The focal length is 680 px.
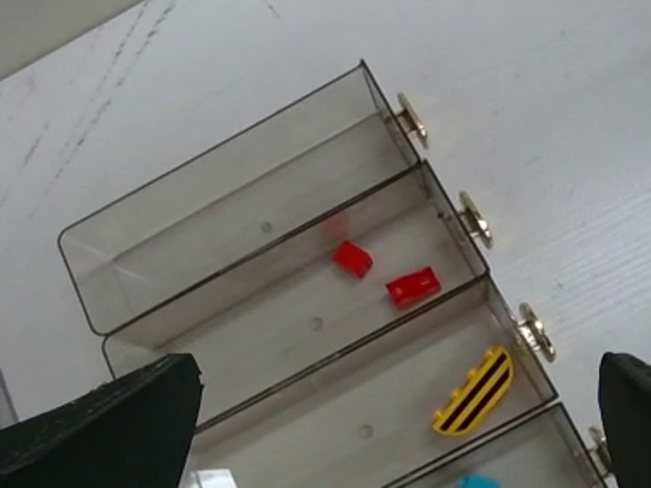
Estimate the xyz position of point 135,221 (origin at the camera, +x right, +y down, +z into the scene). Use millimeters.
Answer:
(-135, -15, 511)

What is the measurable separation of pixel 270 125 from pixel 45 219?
18.1 cm

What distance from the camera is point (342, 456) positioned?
1.391 ft

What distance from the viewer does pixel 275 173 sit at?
0.494 metres

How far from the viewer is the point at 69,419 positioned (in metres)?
0.110

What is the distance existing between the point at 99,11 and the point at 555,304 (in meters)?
0.411

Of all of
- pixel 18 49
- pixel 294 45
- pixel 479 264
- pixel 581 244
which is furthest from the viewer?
pixel 18 49

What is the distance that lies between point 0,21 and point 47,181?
118 mm

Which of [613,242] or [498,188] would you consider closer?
[613,242]

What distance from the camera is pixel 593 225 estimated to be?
42.6 centimetres

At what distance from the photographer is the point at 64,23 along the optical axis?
557 millimetres

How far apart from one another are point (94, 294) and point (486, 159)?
0.292 meters

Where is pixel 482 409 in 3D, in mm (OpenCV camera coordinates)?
(91, 96, 380)

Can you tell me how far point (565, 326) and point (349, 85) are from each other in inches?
9.08

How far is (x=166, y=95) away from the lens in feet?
1.758

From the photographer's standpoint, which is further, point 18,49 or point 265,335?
point 18,49

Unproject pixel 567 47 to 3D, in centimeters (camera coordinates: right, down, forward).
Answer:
(17.0, -13.8, 46.6)

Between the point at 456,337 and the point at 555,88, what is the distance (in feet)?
0.612

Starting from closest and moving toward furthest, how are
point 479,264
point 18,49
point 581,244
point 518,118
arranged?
1. point 479,264
2. point 581,244
3. point 518,118
4. point 18,49

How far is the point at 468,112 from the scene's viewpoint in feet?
1.544

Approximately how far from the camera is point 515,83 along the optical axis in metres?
0.468

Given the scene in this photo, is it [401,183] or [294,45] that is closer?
[401,183]

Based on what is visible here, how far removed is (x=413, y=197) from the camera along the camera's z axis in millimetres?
463
